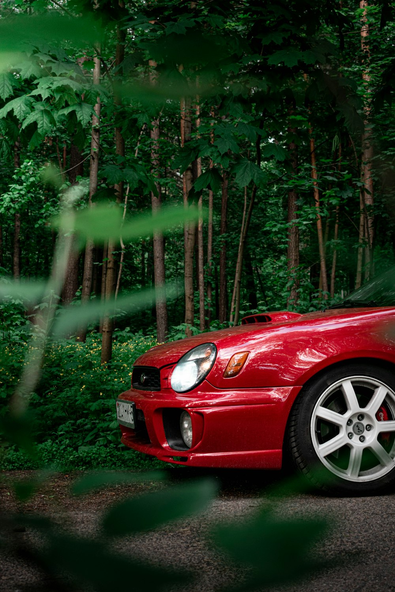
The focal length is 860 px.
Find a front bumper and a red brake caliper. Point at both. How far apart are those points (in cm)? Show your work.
Front bumper: at (213, 426), depth: about 427.0 cm
Red brake caliper: at (383, 418), depth: about 435.3 cm
Offset in the image plane: about 86.2 cm
Depth offset = 435.3 - 427.0 = 8.3 cm
Total distance = sqrt(offset in the image plane^2 + depth offset^2) = sqrt(86.2^2 + 8.3^2) = 86.6 cm
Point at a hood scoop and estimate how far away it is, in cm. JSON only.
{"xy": [270, 317], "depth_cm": 496.8}
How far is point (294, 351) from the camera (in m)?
4.36
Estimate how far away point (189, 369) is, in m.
4.46
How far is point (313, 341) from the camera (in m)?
4.37
